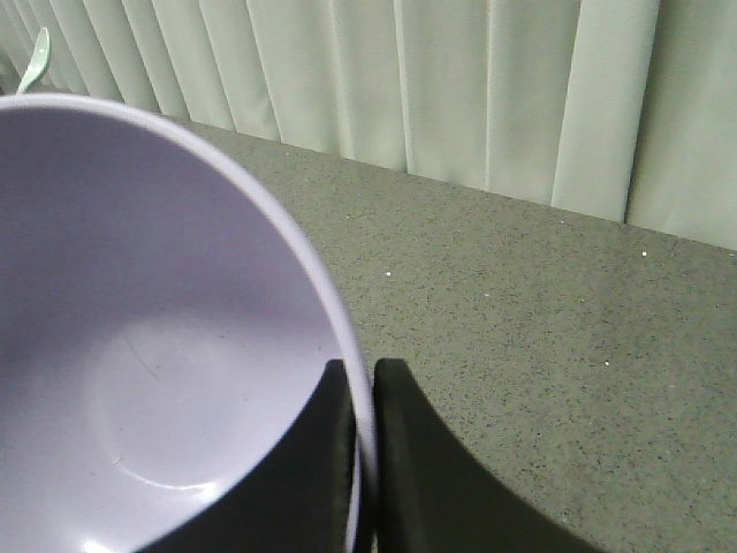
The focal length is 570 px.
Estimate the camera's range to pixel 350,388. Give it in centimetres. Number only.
10
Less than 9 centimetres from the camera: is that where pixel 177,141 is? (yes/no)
no
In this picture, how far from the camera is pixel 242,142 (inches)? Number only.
42
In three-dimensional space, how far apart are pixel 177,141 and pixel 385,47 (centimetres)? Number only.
72
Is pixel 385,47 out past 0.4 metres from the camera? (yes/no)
yes
